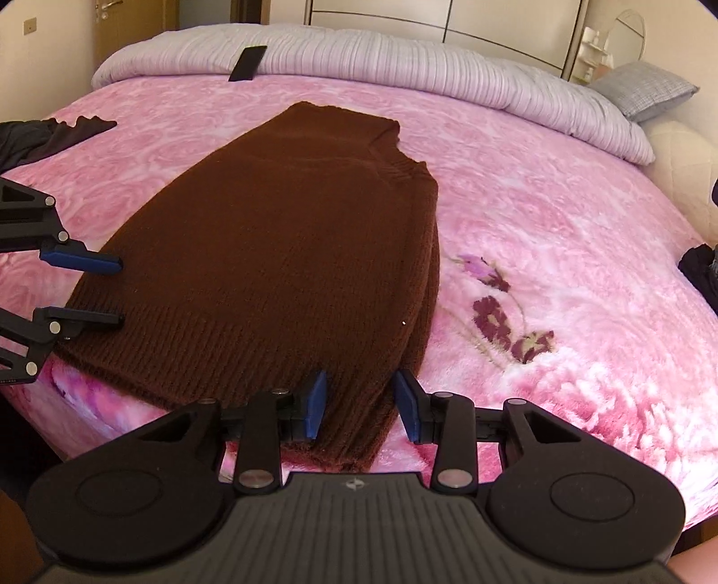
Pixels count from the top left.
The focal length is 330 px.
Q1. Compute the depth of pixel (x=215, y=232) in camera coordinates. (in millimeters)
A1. Around 223 millimeters.

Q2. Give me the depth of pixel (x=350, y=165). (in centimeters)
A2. Estimated at 30.9 centimeters.

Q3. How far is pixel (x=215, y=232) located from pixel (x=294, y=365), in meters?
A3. Somewhere around 0.132 meters.

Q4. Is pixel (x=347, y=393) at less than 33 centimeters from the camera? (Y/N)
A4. Y

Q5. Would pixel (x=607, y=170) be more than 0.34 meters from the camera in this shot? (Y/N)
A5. Y

